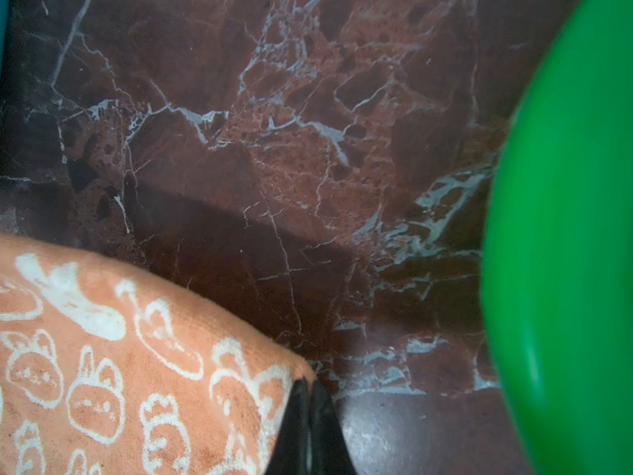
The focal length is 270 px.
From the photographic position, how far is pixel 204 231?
0.16 metres

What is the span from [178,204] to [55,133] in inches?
5.02

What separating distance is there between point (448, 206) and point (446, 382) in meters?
0.08

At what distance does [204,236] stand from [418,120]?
13.2 cm

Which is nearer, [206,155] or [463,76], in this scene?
[463,76]

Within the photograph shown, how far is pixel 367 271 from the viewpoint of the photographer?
0.14 m

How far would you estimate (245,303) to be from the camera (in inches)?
6.11

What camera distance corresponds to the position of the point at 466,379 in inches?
4.95

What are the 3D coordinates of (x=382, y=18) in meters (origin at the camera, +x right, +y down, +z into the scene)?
(0.032, -0.101, 0.135)

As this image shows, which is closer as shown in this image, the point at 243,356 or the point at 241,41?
the point at 243,356

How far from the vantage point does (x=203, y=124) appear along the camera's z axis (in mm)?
162

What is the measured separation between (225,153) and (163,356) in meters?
0.12

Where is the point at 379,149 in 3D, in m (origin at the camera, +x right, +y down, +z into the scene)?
(0.031, -0.041, 0.135)

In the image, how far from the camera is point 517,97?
0.395ft

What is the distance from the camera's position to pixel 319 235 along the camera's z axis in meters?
0.14

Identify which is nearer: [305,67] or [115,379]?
[305,67]

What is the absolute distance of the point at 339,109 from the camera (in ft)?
0.46
